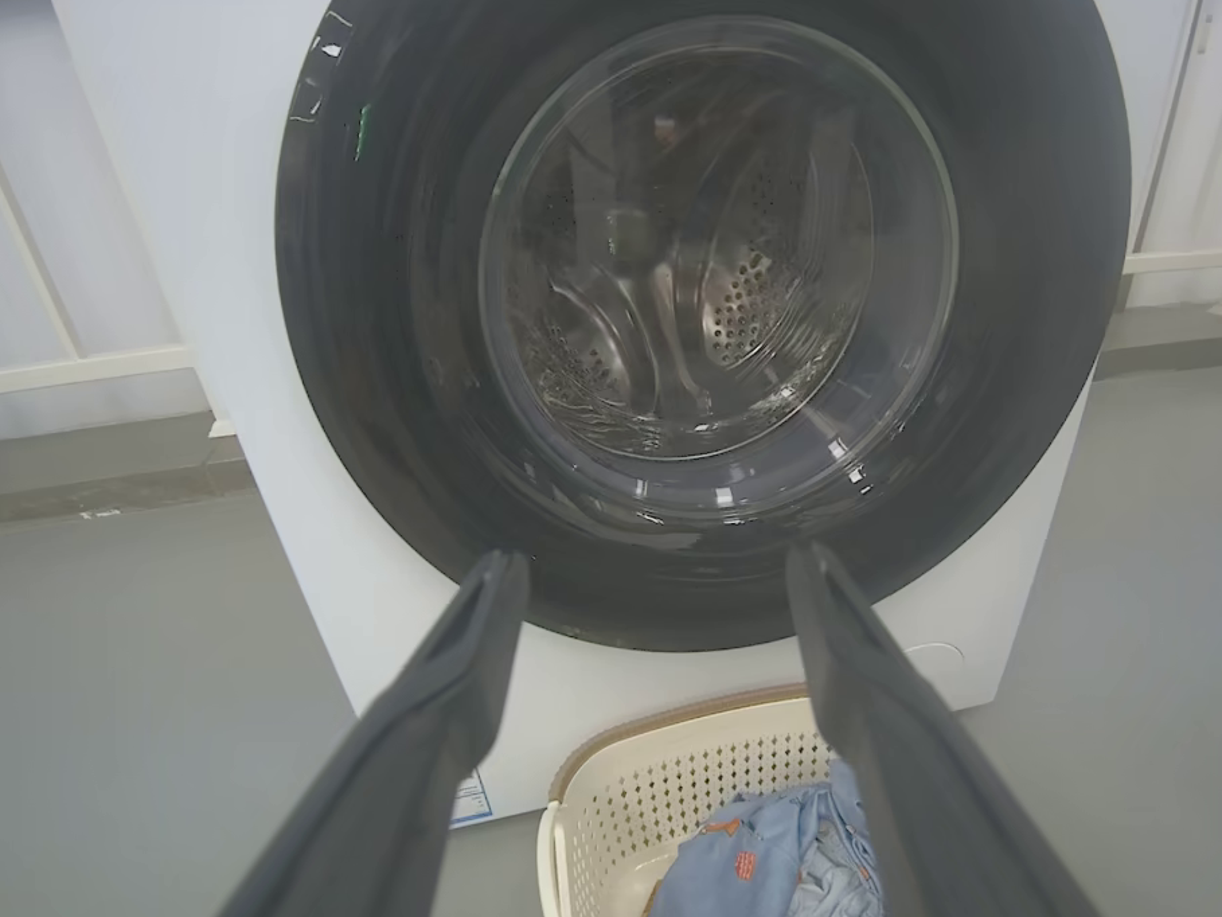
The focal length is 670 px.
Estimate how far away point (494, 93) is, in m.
0.33
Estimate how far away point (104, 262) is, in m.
1.00
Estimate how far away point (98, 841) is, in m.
0.60
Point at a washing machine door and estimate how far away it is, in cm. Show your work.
Location: (379, 385)
Edges: (285, 315), (1108, 315)
Size in the image = 1108 - 285 = 823 px
True size ≈ 47.2 cm
Distance from the camera = focal length * true size / size in the image = 670 * 47.2 / 823 = 38.4 cm
